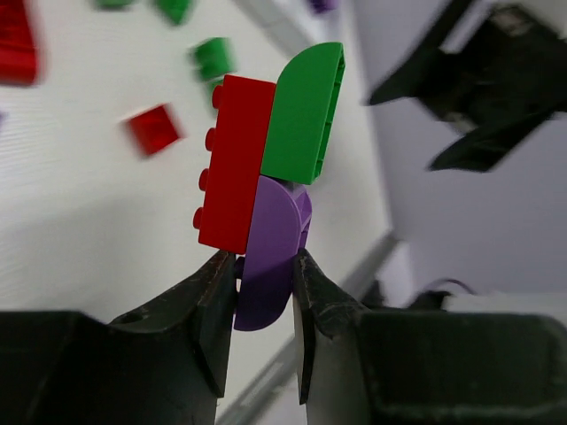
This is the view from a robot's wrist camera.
**how far away is the point at (135, 245) from the camera in this shot
Measure in mm.**
Estimated at 286 millimeters.

**Which one is less deep in the scene, the point at (449, 338) or the point at (63, 127)?**
the point at (449, 338)

**The point at (526, 64) is less than 450 millimeters from camera, true?**
yep

**the depth at the point at (411, 68)? Measure in mm.**
The camera is 301 millimeters from the point at (411, 68).

